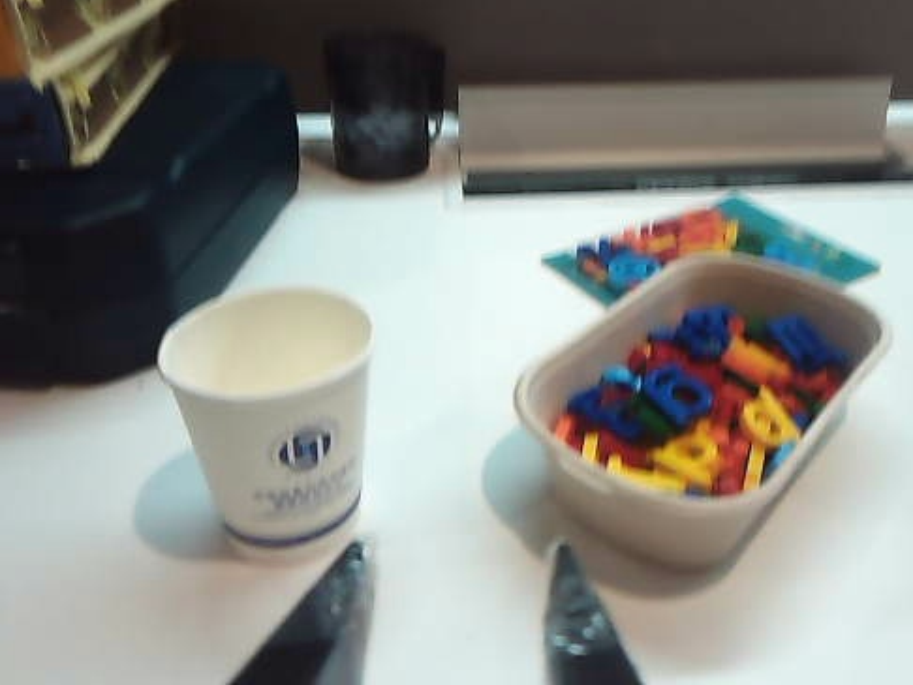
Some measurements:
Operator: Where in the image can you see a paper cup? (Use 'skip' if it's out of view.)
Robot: (275, 421)
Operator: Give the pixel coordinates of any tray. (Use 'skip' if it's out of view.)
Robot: (575, 413)
